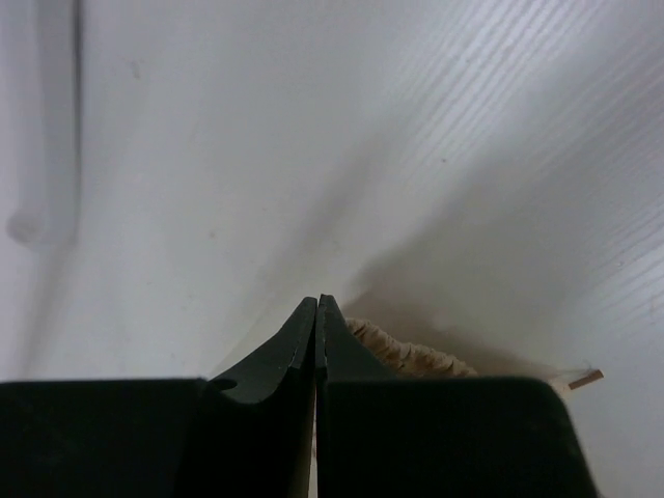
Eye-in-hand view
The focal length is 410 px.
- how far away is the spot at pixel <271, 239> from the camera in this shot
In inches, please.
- 8 in.
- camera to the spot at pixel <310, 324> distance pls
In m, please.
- 0.11 m.
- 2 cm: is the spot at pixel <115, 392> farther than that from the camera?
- Yes.
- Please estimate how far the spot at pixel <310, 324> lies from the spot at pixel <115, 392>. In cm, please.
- 8 cm.
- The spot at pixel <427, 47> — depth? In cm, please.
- 15 cm.
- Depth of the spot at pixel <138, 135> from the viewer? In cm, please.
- 23 cm.
